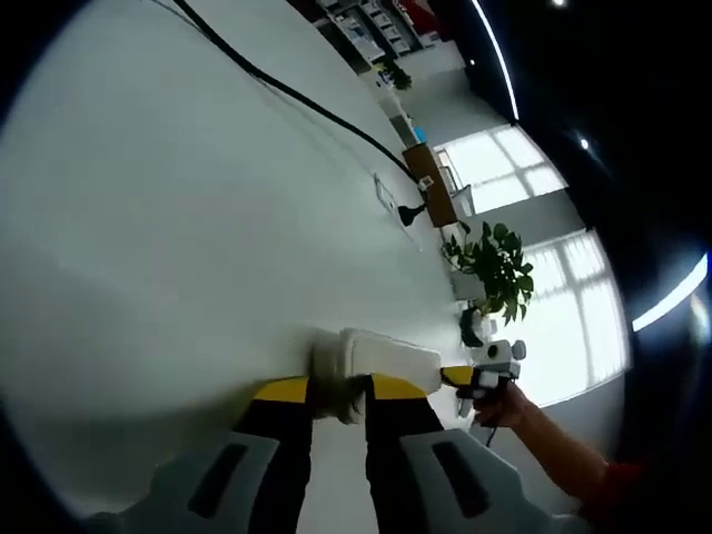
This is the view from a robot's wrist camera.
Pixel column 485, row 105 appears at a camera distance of 295.0 centimetres.
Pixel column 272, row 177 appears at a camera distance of 12.6 centimetres.
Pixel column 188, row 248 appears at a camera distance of 7.6 centimetres.
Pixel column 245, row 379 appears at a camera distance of 8.3 centimetres.
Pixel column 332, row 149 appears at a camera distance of 20.1 centimetres.
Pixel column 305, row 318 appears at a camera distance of 12.4 centimetres.
